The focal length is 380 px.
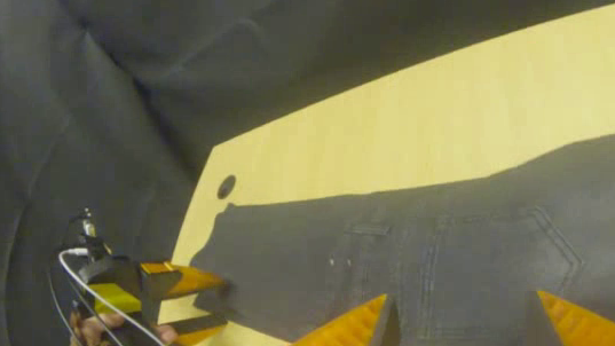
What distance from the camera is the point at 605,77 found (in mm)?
282

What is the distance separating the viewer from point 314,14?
2.241ft

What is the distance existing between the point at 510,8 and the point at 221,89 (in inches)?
29.73

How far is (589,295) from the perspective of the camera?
18.8 cm

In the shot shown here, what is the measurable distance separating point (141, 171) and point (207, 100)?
424 mm

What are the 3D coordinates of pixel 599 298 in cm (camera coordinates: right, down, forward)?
(18.8, 10.8, 18.1)

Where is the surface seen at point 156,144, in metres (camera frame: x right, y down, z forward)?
(-0.530, -0.091, 1.188)

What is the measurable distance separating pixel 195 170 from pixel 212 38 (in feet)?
1.913

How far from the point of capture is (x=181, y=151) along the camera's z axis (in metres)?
1.237

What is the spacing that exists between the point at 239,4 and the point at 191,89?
38.0 centimetres

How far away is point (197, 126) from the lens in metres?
1.171

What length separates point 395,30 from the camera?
65.1cm

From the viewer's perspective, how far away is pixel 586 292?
0.190m

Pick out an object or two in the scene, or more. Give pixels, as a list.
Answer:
- jeans (465, 261)

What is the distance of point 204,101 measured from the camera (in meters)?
1.051
